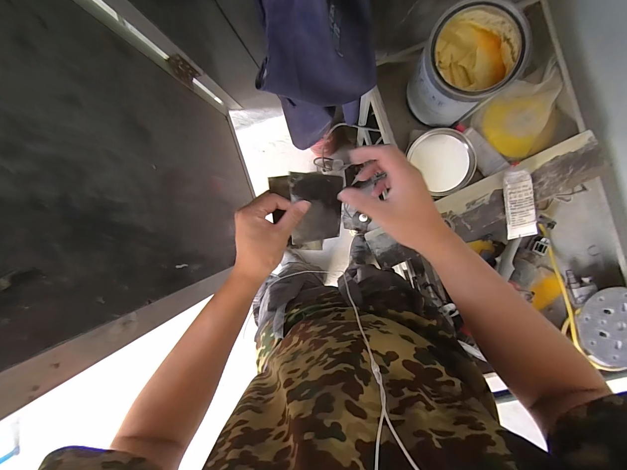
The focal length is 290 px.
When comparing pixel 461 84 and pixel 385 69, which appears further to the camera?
pixel 385 69

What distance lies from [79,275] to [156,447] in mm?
223

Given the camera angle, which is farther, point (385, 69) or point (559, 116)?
point (385, 69)

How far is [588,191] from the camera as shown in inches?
23.02

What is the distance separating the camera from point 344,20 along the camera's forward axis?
1.290 feet

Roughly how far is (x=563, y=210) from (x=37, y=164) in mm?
902

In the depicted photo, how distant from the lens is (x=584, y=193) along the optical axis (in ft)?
1.932

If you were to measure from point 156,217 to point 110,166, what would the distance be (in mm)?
115

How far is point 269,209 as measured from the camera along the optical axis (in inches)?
14.75

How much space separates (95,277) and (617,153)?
0.983 metres

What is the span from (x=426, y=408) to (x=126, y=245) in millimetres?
439

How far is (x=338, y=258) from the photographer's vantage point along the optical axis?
4.362ft

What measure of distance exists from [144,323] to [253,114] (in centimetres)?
101.9

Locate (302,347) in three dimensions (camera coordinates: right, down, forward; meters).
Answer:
(-0.014, 0.145, 0.369)

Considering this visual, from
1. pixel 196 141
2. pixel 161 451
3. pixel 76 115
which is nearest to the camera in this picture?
pixel 161 451

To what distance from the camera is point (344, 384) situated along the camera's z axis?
26.1 centimetres

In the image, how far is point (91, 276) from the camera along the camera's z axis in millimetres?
366

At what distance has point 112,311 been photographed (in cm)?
38.9

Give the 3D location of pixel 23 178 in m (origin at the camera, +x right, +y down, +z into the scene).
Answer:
(-0.332, -0.065, 0.328)

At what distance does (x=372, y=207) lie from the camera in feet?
1.136

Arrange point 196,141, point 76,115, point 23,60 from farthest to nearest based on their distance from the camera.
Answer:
point 196,141 → point 76,115 → point 23,60

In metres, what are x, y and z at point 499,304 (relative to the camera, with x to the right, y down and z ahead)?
(0.212, 0.080, 0.327)

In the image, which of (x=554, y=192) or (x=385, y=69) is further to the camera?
(x=385, y=69)
